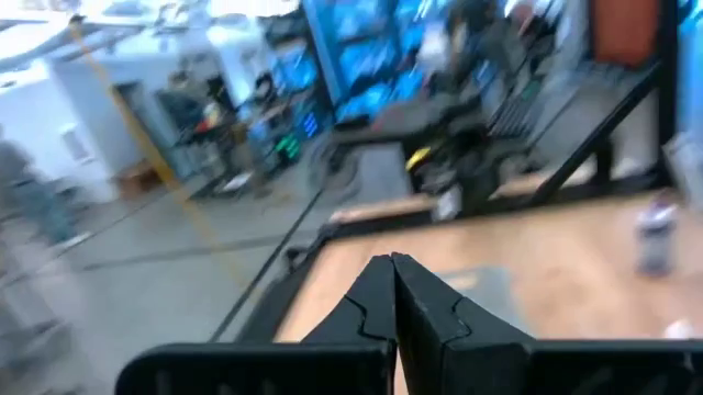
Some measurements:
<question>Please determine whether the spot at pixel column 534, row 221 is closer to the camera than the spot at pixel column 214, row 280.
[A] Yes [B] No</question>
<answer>[A]</answer>
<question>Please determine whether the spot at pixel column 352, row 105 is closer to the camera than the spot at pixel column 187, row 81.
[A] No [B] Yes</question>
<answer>[B]</answer>
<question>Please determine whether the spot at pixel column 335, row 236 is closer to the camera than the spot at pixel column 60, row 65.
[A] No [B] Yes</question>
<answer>[B]</answer>
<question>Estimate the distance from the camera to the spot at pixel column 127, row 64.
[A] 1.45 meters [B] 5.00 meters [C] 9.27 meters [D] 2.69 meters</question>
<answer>[B]</answer>
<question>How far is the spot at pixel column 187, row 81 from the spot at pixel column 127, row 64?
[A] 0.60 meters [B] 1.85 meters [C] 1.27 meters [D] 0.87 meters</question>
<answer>[D]</answer>
